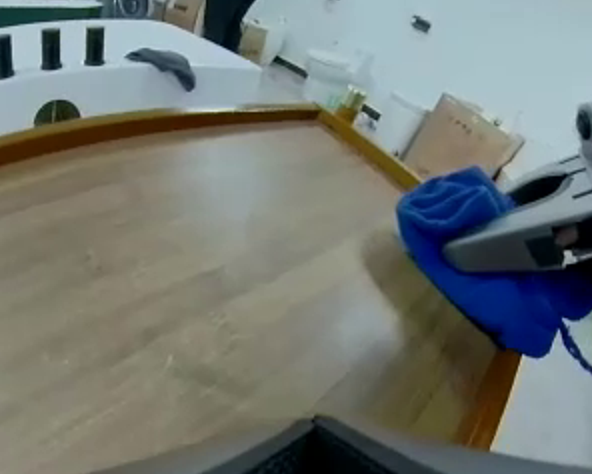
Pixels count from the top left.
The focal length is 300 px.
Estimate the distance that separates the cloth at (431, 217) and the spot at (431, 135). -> approximately 229.7 cm
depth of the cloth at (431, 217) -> approximately 18.6 cm
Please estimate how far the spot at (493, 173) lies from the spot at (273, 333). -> approximately 229.4 cm
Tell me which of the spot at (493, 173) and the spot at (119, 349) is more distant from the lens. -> the spot at (493, 173)
